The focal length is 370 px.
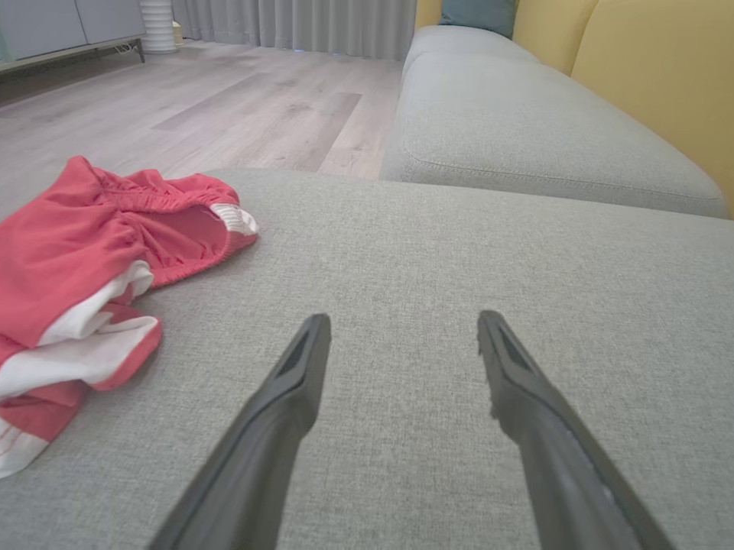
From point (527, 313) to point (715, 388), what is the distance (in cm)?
10.6

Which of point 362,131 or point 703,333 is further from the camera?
point 362,131

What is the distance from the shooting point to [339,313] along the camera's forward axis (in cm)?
22.4

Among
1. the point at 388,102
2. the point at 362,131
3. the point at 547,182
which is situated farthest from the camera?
the point at 388,102

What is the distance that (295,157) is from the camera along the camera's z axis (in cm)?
139.5

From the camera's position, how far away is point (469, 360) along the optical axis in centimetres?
19.6

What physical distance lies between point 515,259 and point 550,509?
0.231 m

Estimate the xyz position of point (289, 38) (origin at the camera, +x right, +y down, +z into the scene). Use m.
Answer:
(-0.656, -2.016, 3.284)

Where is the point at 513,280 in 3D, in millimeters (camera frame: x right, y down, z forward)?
(100, 4, 248)

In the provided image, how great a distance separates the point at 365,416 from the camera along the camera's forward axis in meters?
0.172

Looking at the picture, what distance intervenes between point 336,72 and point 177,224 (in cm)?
277.6

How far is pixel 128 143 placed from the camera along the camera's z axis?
56.01 inches

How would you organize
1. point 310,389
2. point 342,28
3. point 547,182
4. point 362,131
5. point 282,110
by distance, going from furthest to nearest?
point 342,28 → point 282,110 → point 362,131 → point 547,182 → point 310,389

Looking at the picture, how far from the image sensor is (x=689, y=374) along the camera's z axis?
18.5 cm

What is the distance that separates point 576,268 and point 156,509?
28.0cm

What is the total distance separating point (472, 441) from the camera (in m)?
0.162

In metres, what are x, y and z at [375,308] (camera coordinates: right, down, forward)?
(0.005, 0.020, 0.228)

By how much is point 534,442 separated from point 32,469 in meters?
0.202

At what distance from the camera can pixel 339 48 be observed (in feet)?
10.781

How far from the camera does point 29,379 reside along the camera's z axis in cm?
16.0

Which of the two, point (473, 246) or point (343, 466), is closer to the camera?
point (343, 466)

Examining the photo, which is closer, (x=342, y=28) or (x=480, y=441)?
(x=480, y=441)

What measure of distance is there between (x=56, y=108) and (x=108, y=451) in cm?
214.9
